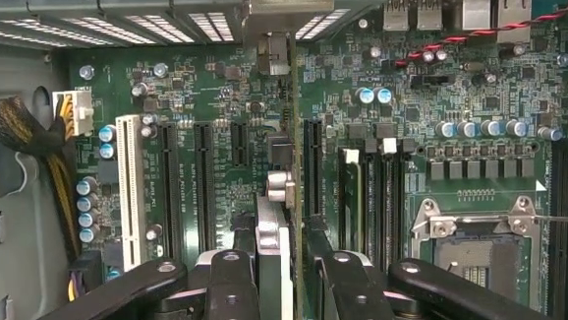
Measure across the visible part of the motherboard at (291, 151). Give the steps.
Real size ≈ 27.8 cm
Opposite edges: (77, 140), (559, 166)
Size in pixels = √((559 − 77)² + (166 − 140)²) = 483 px
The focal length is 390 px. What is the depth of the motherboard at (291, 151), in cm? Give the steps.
Distance from the camera = focal length × real size ÷ size in pixels = 390 × 27.8 ÷ 483 = 22.4 cm
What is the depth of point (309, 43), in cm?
21.8
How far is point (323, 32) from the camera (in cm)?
18.5
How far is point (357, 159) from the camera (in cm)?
20.2
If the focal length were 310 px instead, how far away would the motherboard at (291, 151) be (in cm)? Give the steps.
Distance from the camera = focal length × real size ÷ size in pixels = 310 × 27.8 ÷ 483 = 17.8 cm
